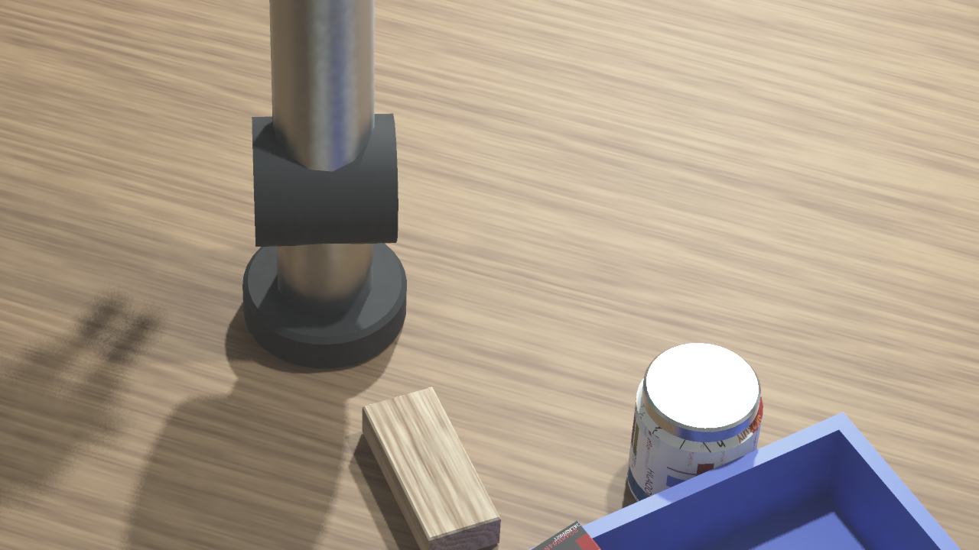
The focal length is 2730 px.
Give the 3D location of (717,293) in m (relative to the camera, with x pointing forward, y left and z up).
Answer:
(2.112, -0.176, -0.014)

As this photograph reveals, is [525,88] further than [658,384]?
Yes

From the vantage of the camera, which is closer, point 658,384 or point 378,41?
point 658,384

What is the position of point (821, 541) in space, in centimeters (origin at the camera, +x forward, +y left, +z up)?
(194.6, -23.6, -19.0)

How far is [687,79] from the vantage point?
7.474 feet

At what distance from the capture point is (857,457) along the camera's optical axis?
1915 millimetres

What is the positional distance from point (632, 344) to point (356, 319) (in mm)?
212

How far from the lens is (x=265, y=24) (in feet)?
7.56

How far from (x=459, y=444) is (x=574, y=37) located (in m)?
0.48

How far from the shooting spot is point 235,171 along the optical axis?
7.161ft

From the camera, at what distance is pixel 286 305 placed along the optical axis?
2.04 m

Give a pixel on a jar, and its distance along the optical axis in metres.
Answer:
[691,416], 1.883 metres

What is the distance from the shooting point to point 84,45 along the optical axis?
227.8 cm

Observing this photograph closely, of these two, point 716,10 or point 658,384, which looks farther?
point 716,10

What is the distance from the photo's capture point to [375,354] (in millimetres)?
2048

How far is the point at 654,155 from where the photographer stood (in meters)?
2.21

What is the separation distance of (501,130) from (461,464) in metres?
0.38

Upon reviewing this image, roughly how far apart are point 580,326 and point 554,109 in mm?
241
